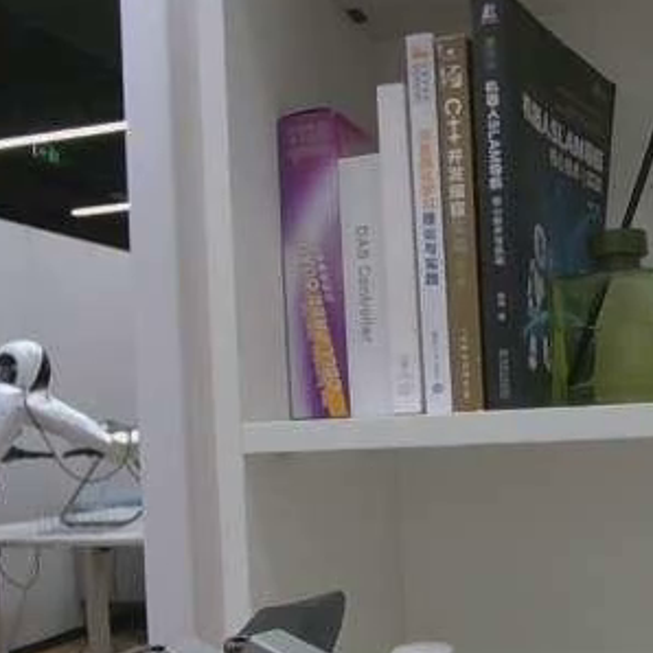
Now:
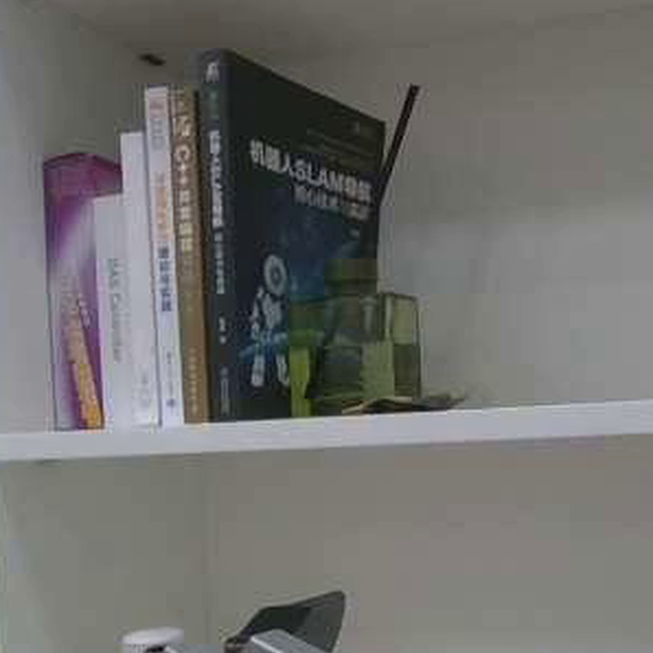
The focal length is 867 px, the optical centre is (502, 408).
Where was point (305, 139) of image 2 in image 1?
[556, 97]
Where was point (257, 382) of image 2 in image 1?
[532, 365]
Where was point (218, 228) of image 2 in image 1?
[496, 191]
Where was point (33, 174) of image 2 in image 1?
[269, 132]
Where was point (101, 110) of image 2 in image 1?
[318, 68]
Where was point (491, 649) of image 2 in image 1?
out of view
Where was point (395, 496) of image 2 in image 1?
[623, 495]
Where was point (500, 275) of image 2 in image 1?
out of view
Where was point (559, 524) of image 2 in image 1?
out of view
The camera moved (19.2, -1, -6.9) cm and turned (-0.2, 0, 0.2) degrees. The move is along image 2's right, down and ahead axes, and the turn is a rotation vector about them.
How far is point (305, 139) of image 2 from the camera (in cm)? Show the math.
Same point in image 1: (556, 97)
Lens distortion: small
With the camera's turn undone = (556, 97) rotated by (0.2, 0, -0.2) degrees = (555, 93)
Shift in x = 555 - 305 = 250 px
Pixels from centre = 555 - 502 = 53 px
Depth = (focal length * move right - pixels from centre * move ahead) / shift = (867 * 19.2 - 53 * (-6.9)) / 250 = (16646.4 - (-365.7)) / 250 = 17012.1 / 250 = 68.0 cm
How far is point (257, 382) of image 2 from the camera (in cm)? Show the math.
Same point in image 1: (532, 365)
Lens distortion: small
With the camera's turn undone = (532, 365) rotated by (0.2, 0, -0.2) degrees = (532, 362)
Shift in x = 532 - 257 = 275 px
Pixels from centre = 532 - 502 = 30 px
Depth = (focal length * move right - pixels from centre * move ahead) / shift = (867 * 19.2 - 30 * (-6.9)) / 275 = (16646.4 - (-207)) / 275 = 16853.4 / 275 = 61.3 cm
